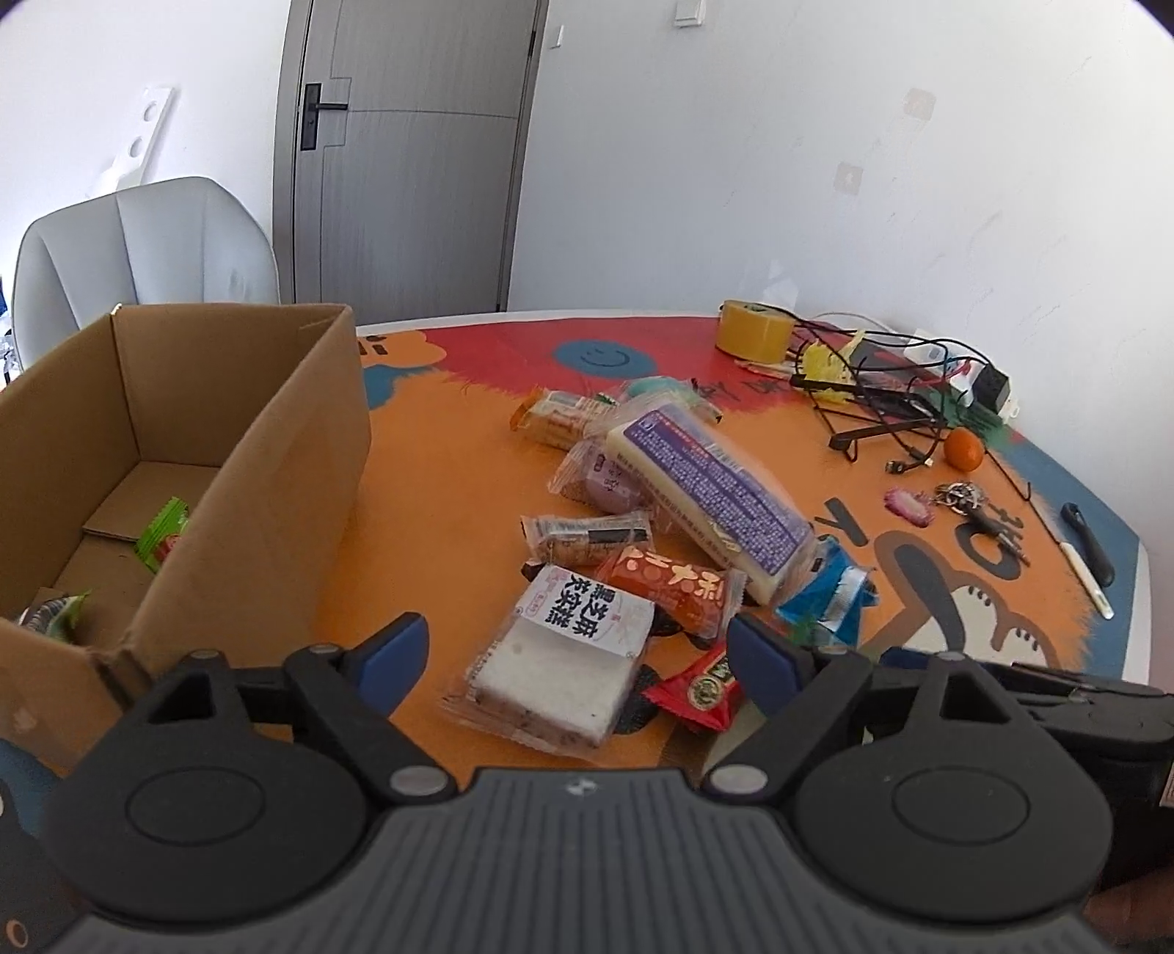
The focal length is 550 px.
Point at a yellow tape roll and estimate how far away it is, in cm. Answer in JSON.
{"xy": [756, 332], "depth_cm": 52.4}
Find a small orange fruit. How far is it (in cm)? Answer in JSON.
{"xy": [963, 448], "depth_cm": 41.1}
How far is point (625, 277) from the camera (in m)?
1.35
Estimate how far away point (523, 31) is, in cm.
139.2
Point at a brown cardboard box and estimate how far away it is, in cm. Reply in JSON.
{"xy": [230, 409], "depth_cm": 24.5}
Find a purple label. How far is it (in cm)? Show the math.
Pixel: (723, 488)
Edges: (645, 414), (793, 553)
Size in the image = √((793 − 645)² + (553 − 414)²) = 203 px
True size ≈ 10.2 cm
Distance from the camera = focal length × true size ÷ size in the image = 550 × 10.2 ÷ 203 = 27.6 cm
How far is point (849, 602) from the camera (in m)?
0.22
